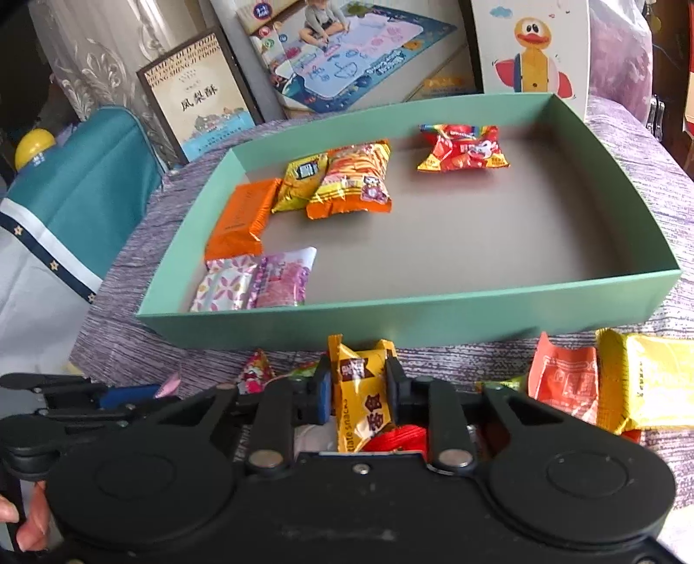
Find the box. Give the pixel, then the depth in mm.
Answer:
(391, 314), 167 mm

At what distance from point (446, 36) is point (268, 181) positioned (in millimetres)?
313

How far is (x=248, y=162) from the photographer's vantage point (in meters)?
0.36

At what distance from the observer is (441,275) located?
0.23 m

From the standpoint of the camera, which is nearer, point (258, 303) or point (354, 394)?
point (354, 394)

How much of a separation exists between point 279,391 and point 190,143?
570 millimetres

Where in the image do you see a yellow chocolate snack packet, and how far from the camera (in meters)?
[367, 416], 0.119 meters

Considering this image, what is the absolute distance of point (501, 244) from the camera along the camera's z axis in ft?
0.74

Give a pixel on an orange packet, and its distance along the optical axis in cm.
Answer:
(564,382), 14.1 cm

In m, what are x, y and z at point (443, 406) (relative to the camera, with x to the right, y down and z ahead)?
(0.022, 0.031, 0.076)

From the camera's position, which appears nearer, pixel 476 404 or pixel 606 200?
pixel 476 404

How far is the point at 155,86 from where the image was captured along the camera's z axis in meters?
0.40

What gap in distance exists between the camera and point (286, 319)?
0.18 m

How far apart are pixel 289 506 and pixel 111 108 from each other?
0.72 meters

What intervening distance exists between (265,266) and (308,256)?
41mm

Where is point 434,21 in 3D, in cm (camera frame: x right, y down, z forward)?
(10.1, -35.0, 31.4)

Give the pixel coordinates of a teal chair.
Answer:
(83, 182)

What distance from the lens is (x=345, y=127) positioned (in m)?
0.32

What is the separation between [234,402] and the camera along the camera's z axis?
0.268 ft

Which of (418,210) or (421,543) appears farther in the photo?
(418,210)

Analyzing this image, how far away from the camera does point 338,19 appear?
1.097 ft
